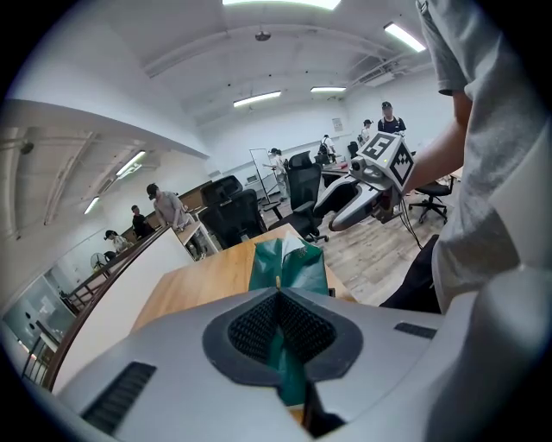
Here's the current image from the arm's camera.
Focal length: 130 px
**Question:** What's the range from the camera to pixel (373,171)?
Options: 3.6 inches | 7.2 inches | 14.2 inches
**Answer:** 7.2 inches

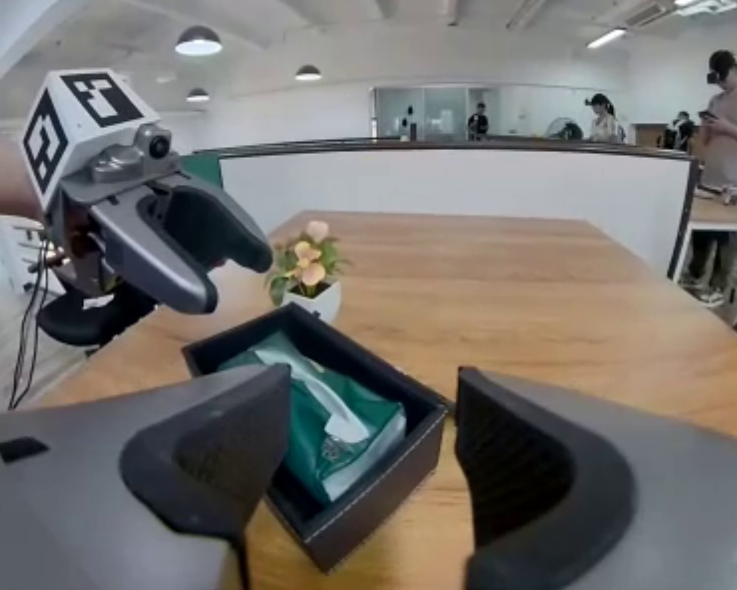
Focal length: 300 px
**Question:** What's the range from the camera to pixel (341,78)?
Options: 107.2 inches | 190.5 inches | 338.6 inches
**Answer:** 190.5 inches

